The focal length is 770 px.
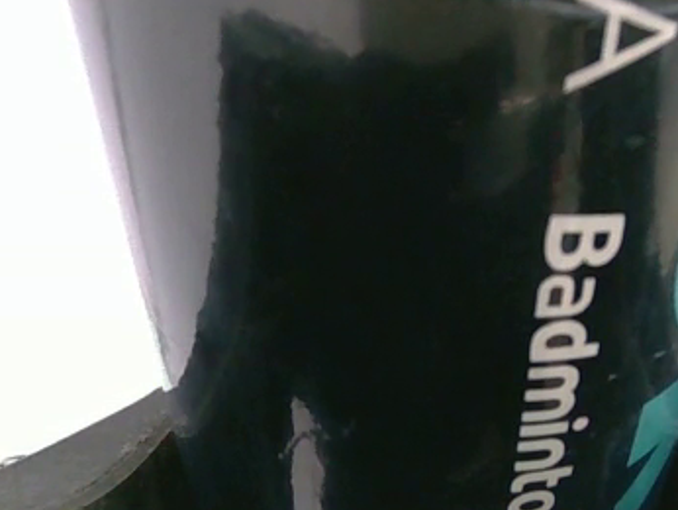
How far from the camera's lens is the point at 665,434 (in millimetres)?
83

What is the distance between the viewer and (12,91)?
25.06 inches

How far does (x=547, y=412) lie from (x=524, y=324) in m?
0.01

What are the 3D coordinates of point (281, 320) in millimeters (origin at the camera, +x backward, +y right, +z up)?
(-71, -5, -6)

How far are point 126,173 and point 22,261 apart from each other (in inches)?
27.19

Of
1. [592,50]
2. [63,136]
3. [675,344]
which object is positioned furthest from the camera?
[63,136]

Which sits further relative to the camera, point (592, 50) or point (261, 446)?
point (261, 446)

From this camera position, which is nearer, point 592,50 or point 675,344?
point 592,50

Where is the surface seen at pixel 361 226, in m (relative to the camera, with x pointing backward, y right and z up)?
(-0.062, 0.002, 0.002)

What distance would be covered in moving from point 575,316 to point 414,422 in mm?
18

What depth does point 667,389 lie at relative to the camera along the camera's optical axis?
0.08m

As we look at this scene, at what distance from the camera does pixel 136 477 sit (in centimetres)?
8.8

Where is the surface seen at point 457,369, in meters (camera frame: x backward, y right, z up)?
(-0.069, 0.011, -0.010)

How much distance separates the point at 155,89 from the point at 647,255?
0.04 meters

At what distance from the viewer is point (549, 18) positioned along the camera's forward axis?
0.05m

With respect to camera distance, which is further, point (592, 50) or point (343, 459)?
point (343, 459)

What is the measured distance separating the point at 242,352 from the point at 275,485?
0.70 inches

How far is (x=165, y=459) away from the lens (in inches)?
3.78

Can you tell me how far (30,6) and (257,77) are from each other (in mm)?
621

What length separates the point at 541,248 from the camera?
0.06m

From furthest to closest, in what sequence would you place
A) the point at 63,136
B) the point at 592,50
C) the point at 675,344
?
the point at 63,136 > the point at 675,344 > the point at 592,50

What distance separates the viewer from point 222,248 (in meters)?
0.07

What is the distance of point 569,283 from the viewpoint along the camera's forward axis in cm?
6.4
